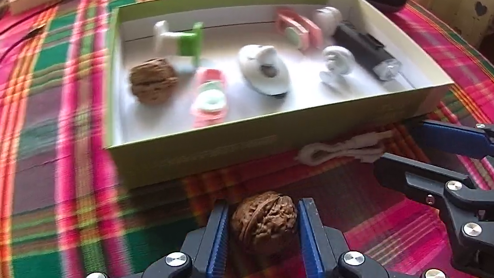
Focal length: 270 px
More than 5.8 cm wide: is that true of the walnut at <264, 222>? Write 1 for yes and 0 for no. 0
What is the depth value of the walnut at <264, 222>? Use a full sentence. The z-distance from the camera to the walnut at <264, 222> is 10.4 cm.
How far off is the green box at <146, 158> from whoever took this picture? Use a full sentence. By my estimate, the green box at <146, 158> is 11.3 cm from the camera.
